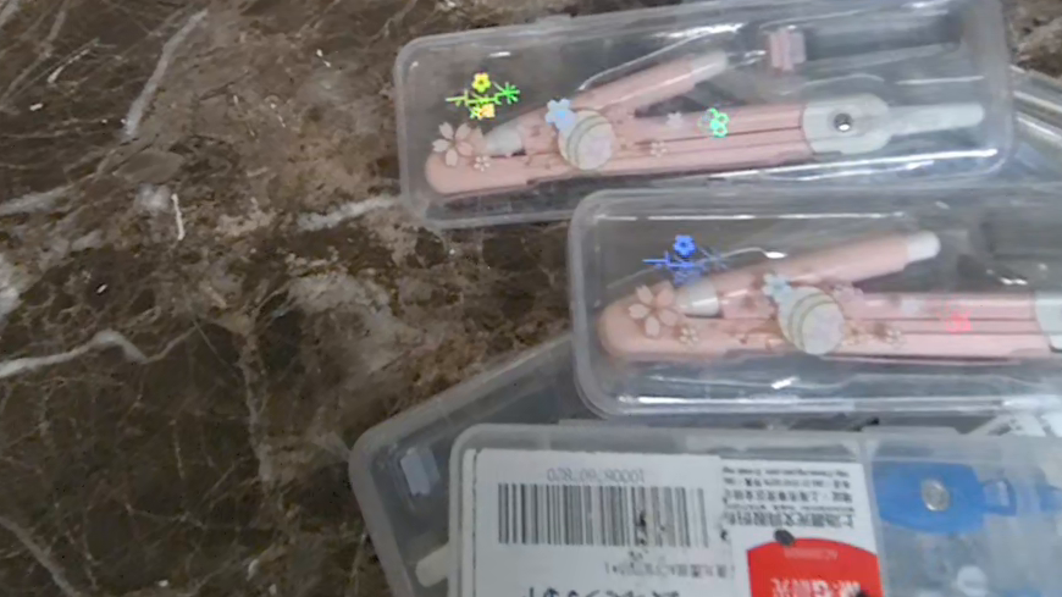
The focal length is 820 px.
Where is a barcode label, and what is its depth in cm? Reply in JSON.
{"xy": [631, 517], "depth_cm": 15.3}
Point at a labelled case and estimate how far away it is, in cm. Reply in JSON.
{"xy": [844, 79], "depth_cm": 18.7}
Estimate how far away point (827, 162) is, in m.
0.18
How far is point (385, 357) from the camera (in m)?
0.20
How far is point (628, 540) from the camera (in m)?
0.15
